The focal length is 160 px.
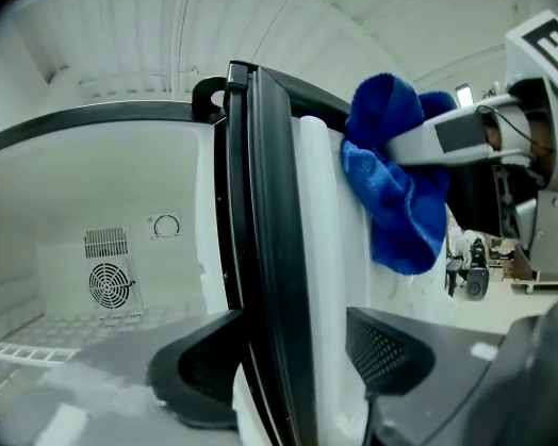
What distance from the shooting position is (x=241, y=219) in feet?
0.304

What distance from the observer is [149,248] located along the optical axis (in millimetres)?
243

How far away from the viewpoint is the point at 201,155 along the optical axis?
11.4cm

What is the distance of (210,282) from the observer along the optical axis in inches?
4.48

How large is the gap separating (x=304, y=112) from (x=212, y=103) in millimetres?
74

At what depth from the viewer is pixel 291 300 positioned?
0.090 m

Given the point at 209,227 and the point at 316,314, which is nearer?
the point at 316,314

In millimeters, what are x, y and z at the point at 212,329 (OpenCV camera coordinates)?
(-37, 58, 75)

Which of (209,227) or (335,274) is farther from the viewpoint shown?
(209,227)

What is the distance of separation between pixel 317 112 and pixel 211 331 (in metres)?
0.152

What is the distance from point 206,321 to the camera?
8.4 centimetres

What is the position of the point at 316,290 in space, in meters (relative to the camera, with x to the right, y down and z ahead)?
(0.021, 0.038, 0.084)

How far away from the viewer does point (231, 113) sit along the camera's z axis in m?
0.097

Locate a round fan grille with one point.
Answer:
(108, 285)

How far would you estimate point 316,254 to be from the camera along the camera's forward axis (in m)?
0.084

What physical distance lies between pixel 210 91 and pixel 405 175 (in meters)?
0.150

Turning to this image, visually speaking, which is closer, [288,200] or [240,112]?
[288,200]

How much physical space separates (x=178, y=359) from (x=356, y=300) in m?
0.129
